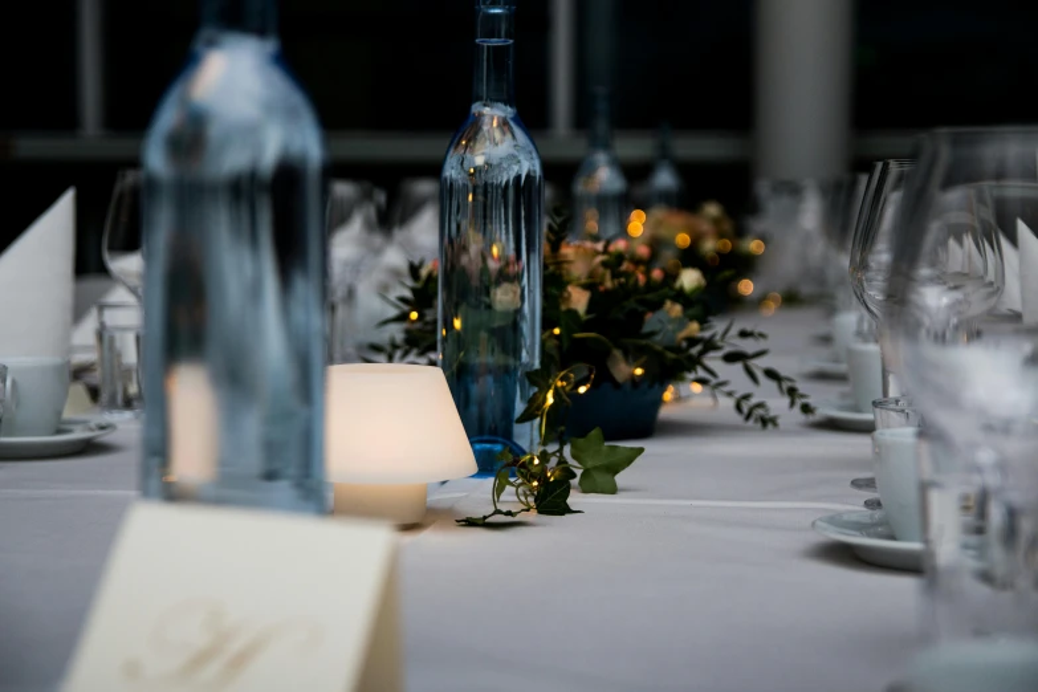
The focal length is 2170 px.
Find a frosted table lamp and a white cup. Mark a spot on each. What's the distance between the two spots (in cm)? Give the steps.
Frosted table lamp: pixel (390, 439), depth ≈ 136.4 cm
White cup: pixel (899, 480), depth ≈ 131.6 cm
Difference across the image ≈ 31.3 cm
Depth difference = 136.4 - 131.6 = 4.8 cm
Straight-line distance = √(difference across the image² + depth difference²) = √(31.3² + 4.8²) = 31.7 cm
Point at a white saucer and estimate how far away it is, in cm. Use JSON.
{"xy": [871, 540], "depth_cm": 130.4}
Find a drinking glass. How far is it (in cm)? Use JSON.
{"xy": [879, 247], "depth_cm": 165.4}
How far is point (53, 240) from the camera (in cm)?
186.0
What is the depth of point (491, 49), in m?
1.626
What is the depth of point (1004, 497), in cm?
108.4
